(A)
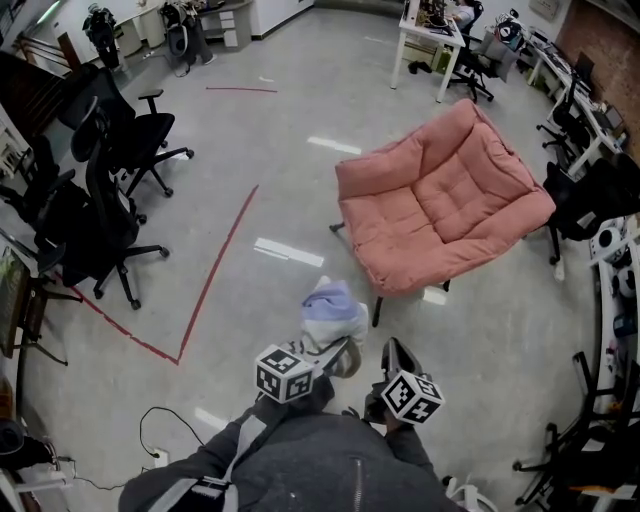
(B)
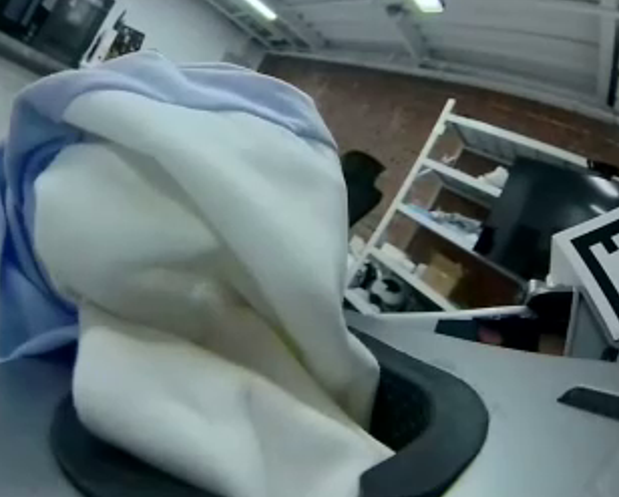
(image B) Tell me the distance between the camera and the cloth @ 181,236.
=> That's 68 mm.
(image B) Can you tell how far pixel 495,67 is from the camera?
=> Roughly 2822 mm.
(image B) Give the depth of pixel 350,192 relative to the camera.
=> About 1823 mm.
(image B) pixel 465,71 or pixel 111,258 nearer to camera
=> pixel 111,258
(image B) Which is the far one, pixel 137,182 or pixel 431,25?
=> That would be pixel 431,25.
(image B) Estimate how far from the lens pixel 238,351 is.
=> Pixel 238,351 sits about 73 mm away.
